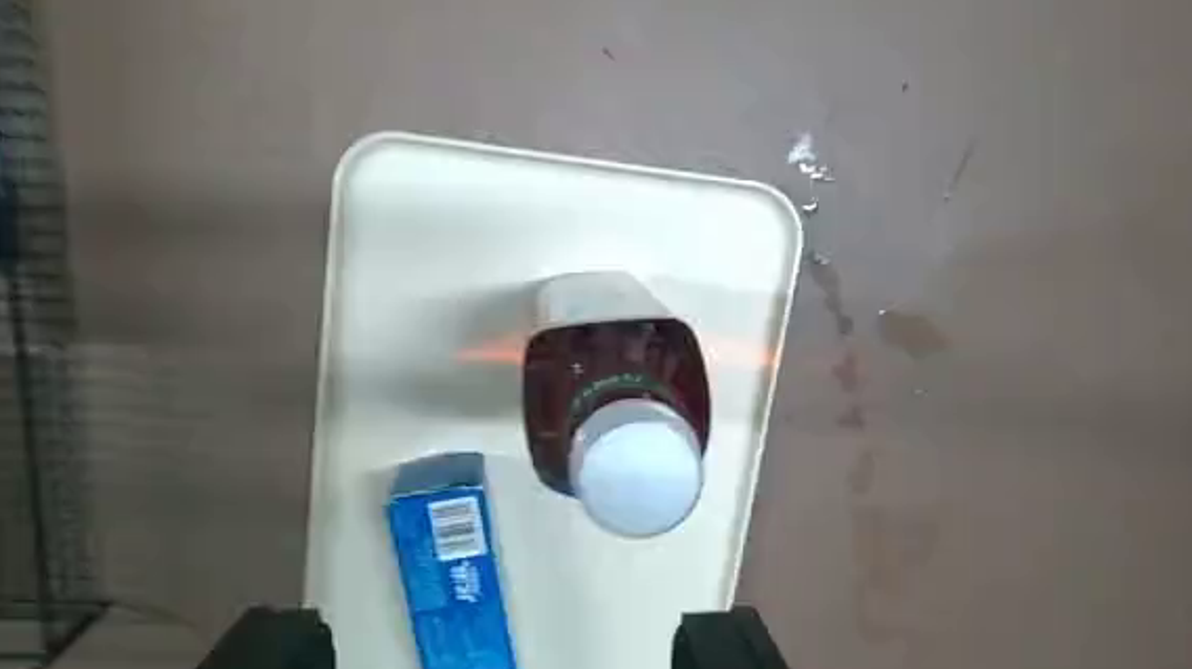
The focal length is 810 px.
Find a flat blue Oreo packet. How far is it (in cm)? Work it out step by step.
Location: (460, 607)
Edge pixels: (410, 622), (505, 606)
Span in pixels = √((505 − 410)² + (622 − 606)²) = 96 px
Physical span ≈ 5.4 cm
Distance from the camera = focal length × physical span ÷ span in pixels = 810 × 5.4 ÷ 96 = 45.6 cm
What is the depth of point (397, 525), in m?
0.438
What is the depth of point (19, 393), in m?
0.476
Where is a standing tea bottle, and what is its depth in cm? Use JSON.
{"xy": [615, 409], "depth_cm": 24.8}
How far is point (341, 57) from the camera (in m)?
0.441
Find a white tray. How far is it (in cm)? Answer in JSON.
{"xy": [727, 229], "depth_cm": 46.6}
